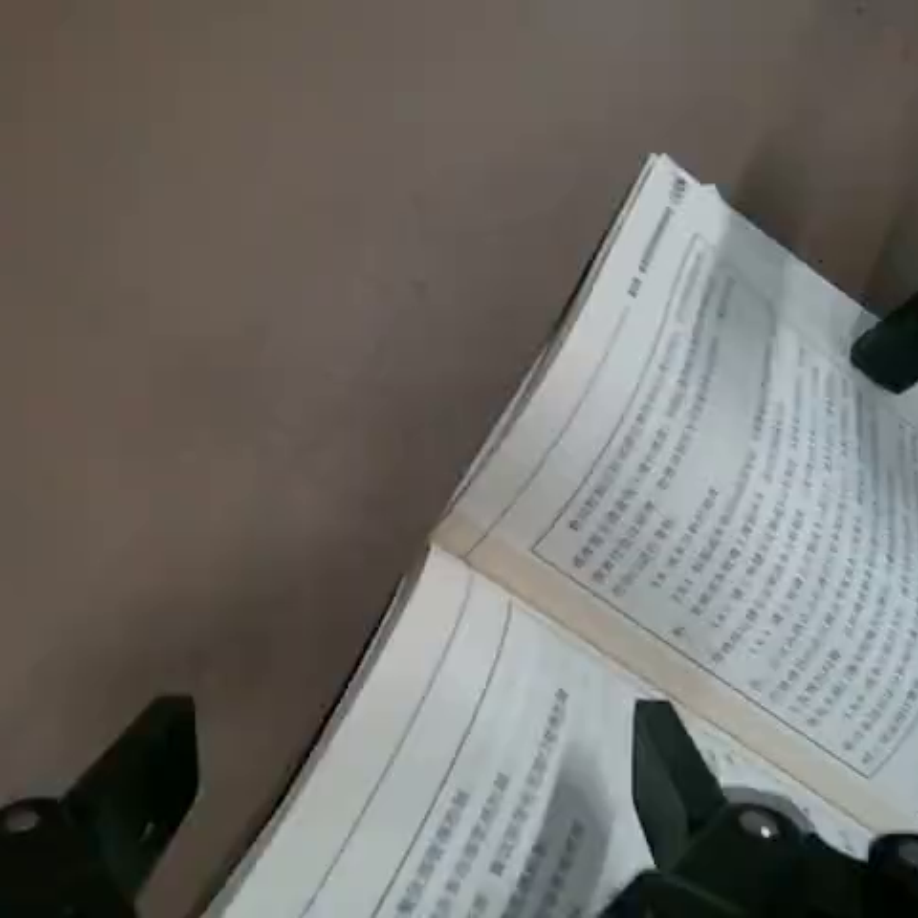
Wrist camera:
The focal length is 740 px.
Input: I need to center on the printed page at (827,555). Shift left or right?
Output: To bring the tool in line with the printed page at (827,555), nudge it right.
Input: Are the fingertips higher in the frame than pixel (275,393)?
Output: No.
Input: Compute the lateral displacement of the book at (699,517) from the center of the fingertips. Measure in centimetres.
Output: The left/right displacement of the book at (699,517) relative to the tool tip is 7.1 centimetres right.
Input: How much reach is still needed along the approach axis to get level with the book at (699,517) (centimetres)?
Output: Depth-wise, along the approach, the book at (699,517) lies in front of the fingers by 4.6 centimetres.
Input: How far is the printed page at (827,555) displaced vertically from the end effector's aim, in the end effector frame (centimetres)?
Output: The up/down offset of the printed page at (827,555) from the tool axis, in the tool frame, is 2.0 centimetres up.
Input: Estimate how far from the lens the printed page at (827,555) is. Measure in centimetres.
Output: From the look of it, the printed page at (827,555) is 20.6 centimetres from the camera.
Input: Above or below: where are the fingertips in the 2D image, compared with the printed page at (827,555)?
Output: The fingertips appear below the printed page at (827,555) in the 2D image.
